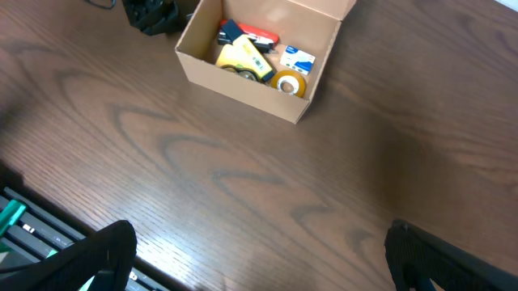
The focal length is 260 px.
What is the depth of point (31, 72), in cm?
42.3
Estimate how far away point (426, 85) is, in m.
0.464
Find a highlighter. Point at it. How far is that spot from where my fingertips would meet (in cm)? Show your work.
Where the fingertips would meet: pixel (256, 240), depth ≈ 9.5 cm
Highlighter: pixel (241, 44), depth ≈ 41.8 cm
Ahead = object depth - fingertip depth = 41.8 - 9.5 = 32.3 cm
Right of the fingertips ≈ -2.4 cm
Down from the fingertips ≈ -19.5 cm
Total distance = √(ahead² + right² + down²) = √(32.3² + (-2.4)² + (-19.5)²) = 37.8 cm
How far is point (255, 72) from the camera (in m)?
0.423
